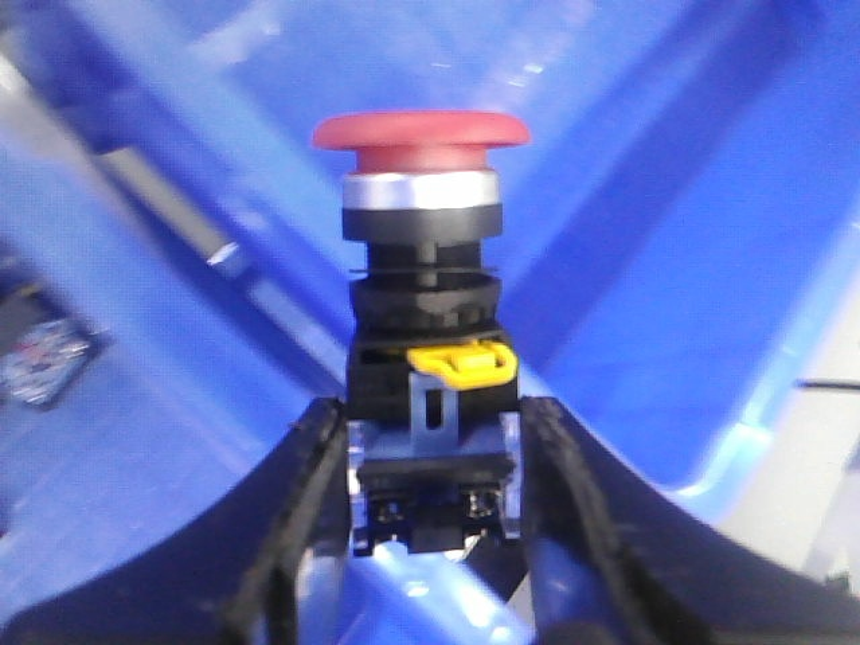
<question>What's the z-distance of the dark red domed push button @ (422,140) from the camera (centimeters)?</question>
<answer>10.7 cm</answer>
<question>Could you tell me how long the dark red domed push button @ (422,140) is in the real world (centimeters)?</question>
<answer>3.7 cm</answer>
